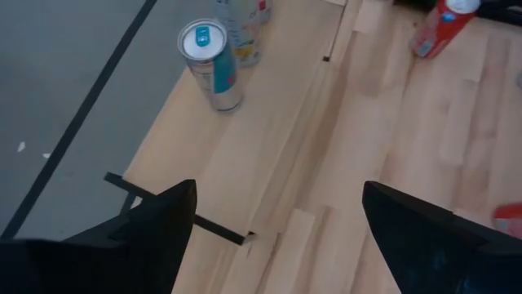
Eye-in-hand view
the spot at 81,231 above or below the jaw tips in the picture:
below
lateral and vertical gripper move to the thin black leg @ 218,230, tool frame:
left by 0.063 metres / down by 0.142 metres
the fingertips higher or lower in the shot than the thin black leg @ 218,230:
higher
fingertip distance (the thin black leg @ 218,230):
0.226 metres
